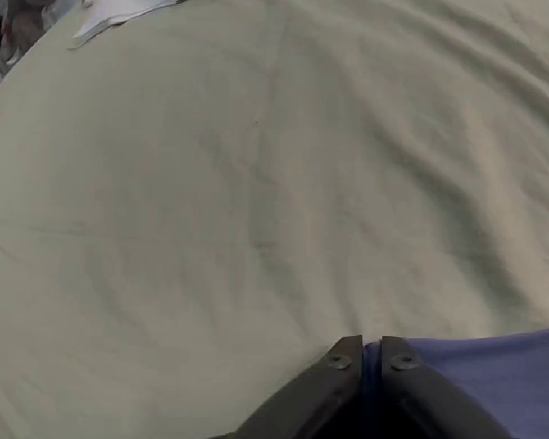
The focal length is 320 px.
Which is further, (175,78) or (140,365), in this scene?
(175,78)

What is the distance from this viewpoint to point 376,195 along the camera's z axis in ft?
0.46

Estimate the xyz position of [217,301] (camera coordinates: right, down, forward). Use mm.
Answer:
(-27, 36, 140)

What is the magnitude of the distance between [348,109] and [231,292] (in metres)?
0.12

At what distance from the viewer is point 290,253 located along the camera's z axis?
0.460ft

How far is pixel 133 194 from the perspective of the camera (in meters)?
0.19

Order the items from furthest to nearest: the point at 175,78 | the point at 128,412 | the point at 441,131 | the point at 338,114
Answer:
the point at 175,78, the point at 338,114, the point at 441,131, the point at 128,412

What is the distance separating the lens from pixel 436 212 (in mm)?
128

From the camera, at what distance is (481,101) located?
0.497 feet

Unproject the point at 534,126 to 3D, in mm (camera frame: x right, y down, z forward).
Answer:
(145, -54, 133)

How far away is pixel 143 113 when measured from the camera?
9.01 inches

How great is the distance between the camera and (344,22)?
225 mm

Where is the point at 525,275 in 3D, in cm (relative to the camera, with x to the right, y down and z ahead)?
(10.2, 2.6, 10.2)

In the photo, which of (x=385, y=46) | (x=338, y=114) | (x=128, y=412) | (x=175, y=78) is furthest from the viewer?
(x=175, y=78)

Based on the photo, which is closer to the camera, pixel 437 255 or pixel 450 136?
pixel 437 255

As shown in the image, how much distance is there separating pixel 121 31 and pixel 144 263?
0.36 m

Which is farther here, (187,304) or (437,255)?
(187,304)

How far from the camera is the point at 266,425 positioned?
66 mm

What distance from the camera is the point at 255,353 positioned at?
0.12 m

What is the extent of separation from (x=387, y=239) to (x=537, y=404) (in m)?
0.10

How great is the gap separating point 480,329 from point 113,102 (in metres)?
0.31

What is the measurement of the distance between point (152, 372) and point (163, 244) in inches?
2.48

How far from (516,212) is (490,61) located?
5.01 inches
